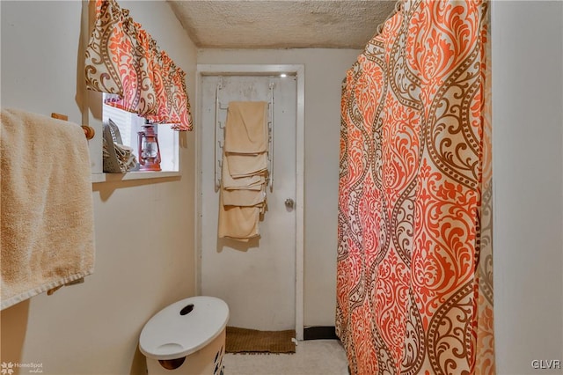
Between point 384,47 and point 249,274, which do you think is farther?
point 249,274

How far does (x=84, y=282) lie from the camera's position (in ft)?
2.67

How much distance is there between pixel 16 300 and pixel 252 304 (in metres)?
1.60

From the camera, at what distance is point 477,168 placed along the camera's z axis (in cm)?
65

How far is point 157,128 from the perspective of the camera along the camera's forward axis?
148 centimetres

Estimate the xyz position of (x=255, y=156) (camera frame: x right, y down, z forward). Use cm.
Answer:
(-19, -22, 179)

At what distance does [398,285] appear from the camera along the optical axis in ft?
2.95

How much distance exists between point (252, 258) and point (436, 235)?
1443 millimetres

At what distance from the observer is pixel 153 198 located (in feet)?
4.04

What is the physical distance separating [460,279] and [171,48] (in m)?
1.68

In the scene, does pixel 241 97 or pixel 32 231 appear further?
pixel 241 97

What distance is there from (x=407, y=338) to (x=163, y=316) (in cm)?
110

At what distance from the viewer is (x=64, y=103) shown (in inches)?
28.1

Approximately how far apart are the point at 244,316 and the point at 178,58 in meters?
1.83

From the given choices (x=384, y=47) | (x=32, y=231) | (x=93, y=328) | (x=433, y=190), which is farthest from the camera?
(x=384, y=47)

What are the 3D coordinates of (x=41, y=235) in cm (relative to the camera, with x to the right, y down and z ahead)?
(-52, 10, 54)

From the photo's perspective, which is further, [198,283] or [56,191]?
[198,283]

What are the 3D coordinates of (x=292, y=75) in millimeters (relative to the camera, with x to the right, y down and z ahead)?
(81, -830, 1849)

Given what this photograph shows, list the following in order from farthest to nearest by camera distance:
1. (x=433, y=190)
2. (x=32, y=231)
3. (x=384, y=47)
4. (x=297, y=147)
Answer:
1. (x=297, y=147)
2. (x=384, y=47)
3. (x=433, y=190)
4. (x=32, y=231)

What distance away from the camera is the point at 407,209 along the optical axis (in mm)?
839

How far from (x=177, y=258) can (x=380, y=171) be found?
126 centimetres

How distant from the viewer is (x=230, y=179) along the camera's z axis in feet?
5.88

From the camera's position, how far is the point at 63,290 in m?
0.73
